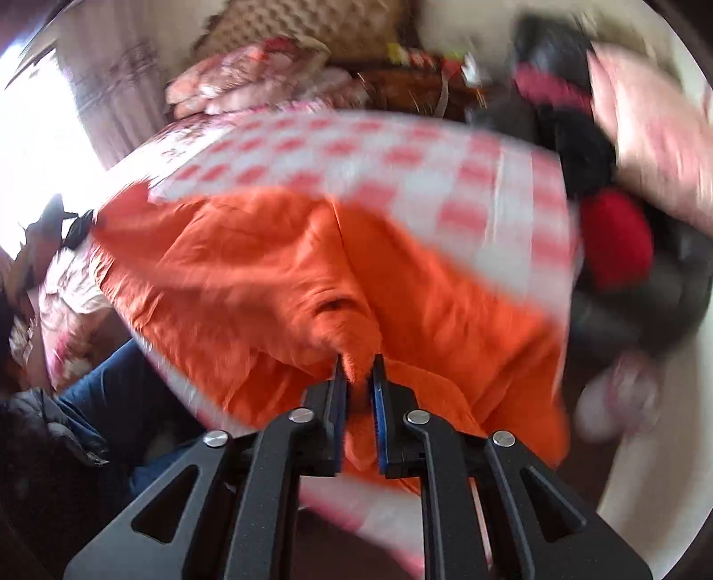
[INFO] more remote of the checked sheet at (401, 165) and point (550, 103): point (550, 103)
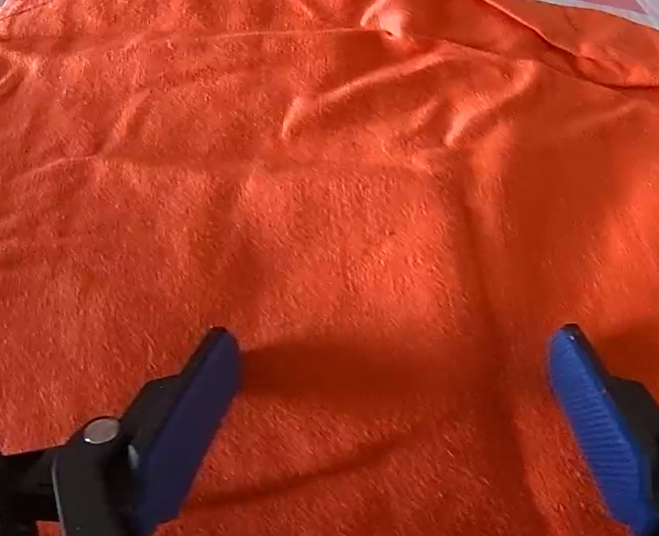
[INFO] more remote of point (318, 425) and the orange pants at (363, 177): the orange pants at (363, 177)
